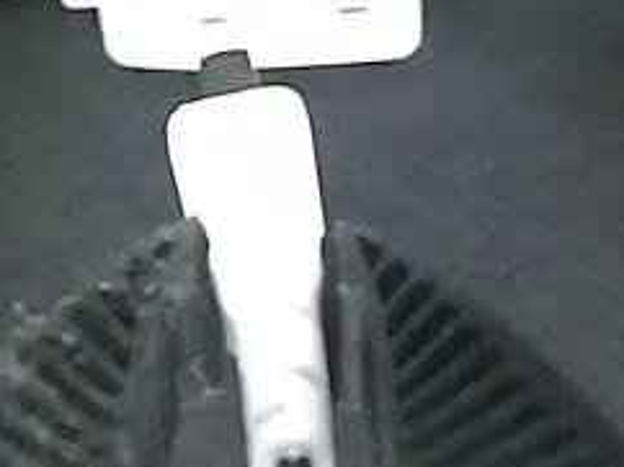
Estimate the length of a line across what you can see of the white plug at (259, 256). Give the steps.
Real size ≈ 4.1 cm
Edge pixels: (232, 94), (293, 458)
Size in pixels = √((293 − 232)² + (458 − 94)²) = 369 px
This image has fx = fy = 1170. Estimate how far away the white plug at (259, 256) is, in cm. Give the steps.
Distance = focal length × real size / size in pixels = 1170 × 4.1 / 369 = 13.0 cm
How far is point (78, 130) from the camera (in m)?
0.21
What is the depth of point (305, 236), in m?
0.13
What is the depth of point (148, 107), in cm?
20.6
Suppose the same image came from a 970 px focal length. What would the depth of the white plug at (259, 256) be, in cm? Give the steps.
Distance = focal length × real size / size in pixels = 970 × 4.1 / 369 = 10.8 cm
